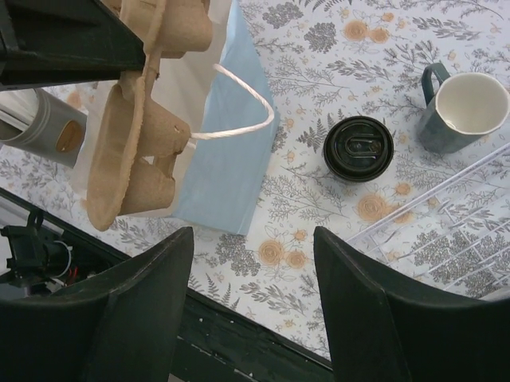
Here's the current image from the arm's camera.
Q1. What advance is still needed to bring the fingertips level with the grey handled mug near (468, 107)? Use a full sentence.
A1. In the gripper's forward direction, the gap from the tips to the grey handled mug near (468, 107) measures 26.0 cm.

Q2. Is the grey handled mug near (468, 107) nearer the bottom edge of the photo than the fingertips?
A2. No.

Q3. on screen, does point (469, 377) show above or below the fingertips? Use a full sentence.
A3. Point (469, 377) appears below the fingertips in the picture.

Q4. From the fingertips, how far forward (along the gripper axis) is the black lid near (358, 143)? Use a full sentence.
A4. Measured along the approach axis, the fingertips are short of the black lid near (358, 143) by 22.9 cm.

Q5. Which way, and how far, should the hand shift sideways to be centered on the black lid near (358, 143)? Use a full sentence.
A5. The left/right gap between the gripper fingers and the black lid near (358, 143) measures 13.4 cm right.

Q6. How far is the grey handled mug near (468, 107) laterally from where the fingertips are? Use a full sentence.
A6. Centering the tool tip on the grey handled mug near (468, 107) calls for a sideways translation of 27.2 cm right.

